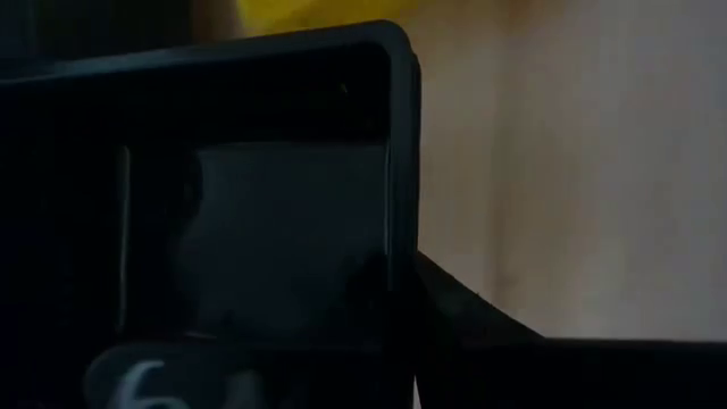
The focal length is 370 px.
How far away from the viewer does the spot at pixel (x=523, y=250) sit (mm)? Maybe 191 millimetres.
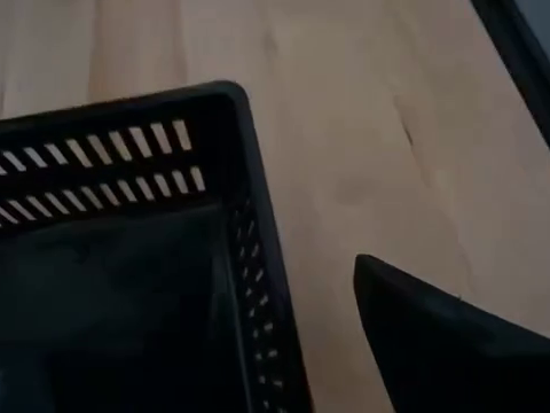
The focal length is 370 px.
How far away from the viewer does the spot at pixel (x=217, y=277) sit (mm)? Maybe 139 millimetres.
